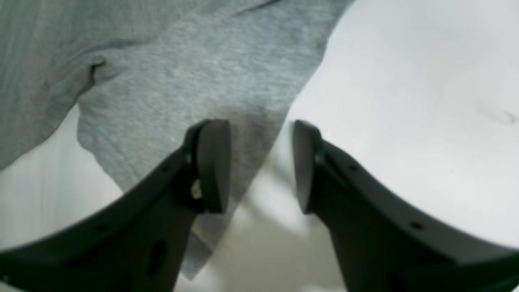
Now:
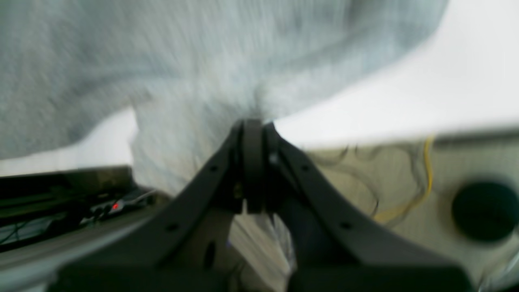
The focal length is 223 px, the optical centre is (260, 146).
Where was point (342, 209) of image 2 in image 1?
on the gripper
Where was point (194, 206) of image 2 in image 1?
on the gripper
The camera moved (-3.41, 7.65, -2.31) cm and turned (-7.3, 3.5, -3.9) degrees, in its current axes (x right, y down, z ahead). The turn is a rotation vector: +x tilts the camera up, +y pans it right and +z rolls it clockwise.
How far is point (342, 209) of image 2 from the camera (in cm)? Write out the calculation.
In image 1: it moves with the camera, so can't triangulate
Estimated depth ≈ 6.4 cm
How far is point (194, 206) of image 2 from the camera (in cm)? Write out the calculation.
In image 1: it moves with the camera, so can't triangulate
Estimated depth ≈ 6.6 cm
